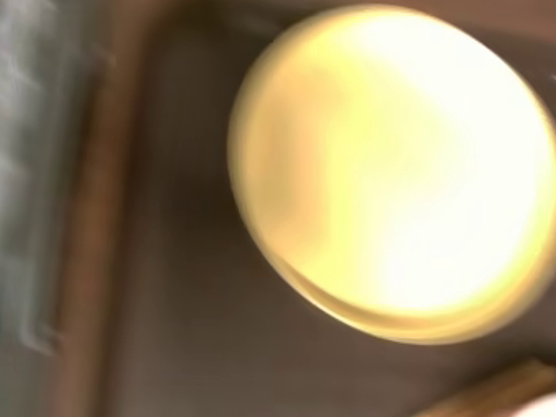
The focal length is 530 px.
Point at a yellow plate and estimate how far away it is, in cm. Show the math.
Location: (401, 170)
Edge pixels: (271, 47), (529, 305)
Size in the image = √((529 - 271)² + (305 - 47)²) = 365 px
True size ≈ 20.8 cm
Depth = focal length × true size / size in the image = 530 × 20.8 / 365 = 30.2 cm
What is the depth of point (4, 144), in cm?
20.7
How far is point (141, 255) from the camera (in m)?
0.28
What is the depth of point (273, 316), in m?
0.28
